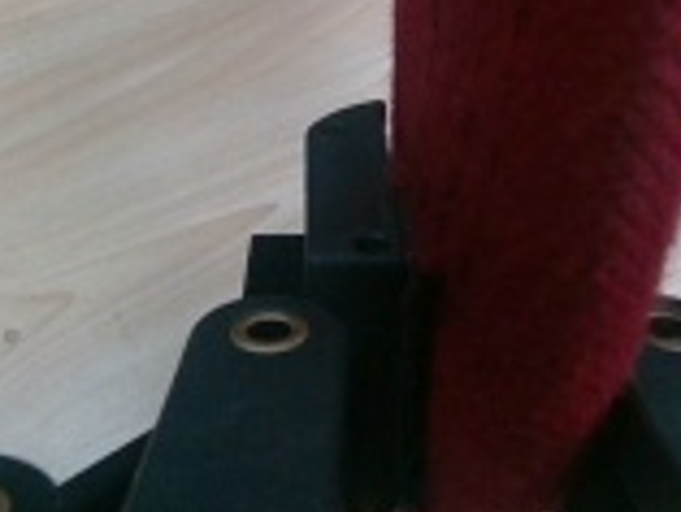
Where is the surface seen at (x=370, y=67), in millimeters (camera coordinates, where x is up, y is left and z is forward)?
(73, -12, 358)

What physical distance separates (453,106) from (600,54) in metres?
0.013

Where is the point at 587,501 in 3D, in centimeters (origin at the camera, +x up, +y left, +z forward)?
(-2.0, -2.1, 8.2)

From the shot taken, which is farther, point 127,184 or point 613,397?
point 127,184

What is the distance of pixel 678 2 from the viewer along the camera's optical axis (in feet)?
0.190

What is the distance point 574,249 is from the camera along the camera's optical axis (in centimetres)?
6.9

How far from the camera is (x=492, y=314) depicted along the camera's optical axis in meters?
0.075

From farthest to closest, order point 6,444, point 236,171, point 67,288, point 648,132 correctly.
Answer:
1. point 236,171
2. point 67,288
3. point 6,444
4. point 648,132

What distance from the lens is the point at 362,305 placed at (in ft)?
0.271

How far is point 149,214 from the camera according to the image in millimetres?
312

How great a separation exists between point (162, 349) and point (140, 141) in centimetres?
8.4

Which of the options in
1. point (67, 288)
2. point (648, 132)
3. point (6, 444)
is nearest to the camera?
point (648, 132)

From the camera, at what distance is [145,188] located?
0.319 m

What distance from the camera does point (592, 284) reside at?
0.230 feet

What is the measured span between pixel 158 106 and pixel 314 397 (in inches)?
11.30

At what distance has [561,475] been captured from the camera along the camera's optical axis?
0.269 ft

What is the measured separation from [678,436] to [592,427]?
0.011m

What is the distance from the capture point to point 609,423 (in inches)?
3.04

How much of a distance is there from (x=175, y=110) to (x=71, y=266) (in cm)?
7.3

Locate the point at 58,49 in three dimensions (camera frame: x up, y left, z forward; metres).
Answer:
(0.079, 0.109, 0.355)

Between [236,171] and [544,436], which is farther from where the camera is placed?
[236,171]

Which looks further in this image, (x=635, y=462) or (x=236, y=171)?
(x=236, y=171)
